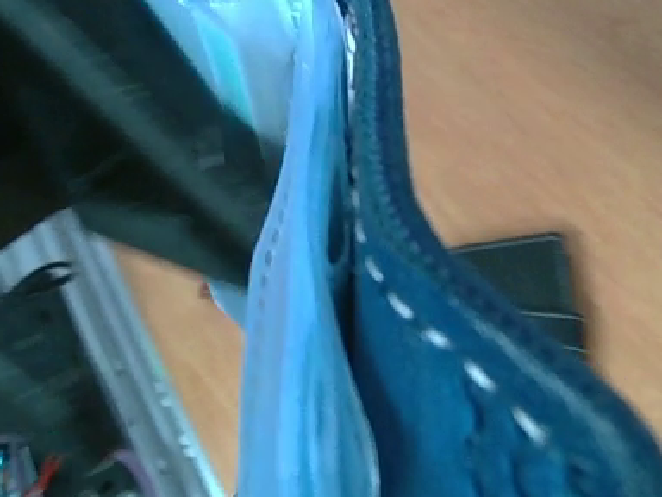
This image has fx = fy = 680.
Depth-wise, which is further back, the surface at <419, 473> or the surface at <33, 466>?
the surface at <33, 466>
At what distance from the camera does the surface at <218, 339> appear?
approximately 46.3 cm
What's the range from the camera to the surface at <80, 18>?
approximately 10.3 cm
